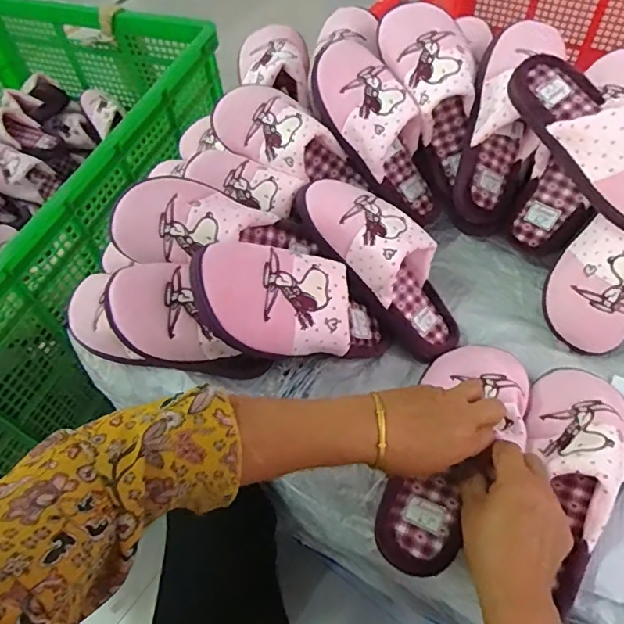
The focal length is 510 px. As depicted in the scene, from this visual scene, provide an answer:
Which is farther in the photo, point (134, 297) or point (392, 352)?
point (392, 352)

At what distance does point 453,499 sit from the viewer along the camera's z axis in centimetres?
46.3

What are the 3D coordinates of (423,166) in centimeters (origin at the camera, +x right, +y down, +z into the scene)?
(14.5, -18.9, 66.6)

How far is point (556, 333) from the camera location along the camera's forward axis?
57.9cm

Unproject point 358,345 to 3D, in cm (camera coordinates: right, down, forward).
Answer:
(5.0, 3.6, 54.9)

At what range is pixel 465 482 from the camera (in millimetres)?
454

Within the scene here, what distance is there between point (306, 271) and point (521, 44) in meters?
0.382

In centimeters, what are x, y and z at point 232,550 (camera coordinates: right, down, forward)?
(-9.7, 29.2, 62.4)

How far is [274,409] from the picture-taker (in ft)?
1.300

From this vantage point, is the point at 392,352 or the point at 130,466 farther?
the point at 392,352

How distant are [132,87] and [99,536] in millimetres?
1120

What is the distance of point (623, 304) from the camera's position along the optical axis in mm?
533

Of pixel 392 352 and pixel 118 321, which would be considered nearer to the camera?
pixel 118 321

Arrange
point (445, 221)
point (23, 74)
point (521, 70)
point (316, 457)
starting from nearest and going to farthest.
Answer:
point (316, 457) < point (521, 70) < point (445, 221) < point (23, 74)

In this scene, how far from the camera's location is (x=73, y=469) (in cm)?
33.0

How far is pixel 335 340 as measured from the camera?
489mm

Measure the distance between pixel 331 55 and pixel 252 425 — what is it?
0.463m

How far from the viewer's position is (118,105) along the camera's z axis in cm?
117.4

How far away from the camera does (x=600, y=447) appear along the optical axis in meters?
0.426

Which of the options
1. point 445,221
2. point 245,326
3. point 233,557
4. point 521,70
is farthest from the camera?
point 445,221

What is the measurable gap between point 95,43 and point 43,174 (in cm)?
30.9

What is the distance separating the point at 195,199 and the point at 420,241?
0.246m

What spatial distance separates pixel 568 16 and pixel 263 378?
1249 mm
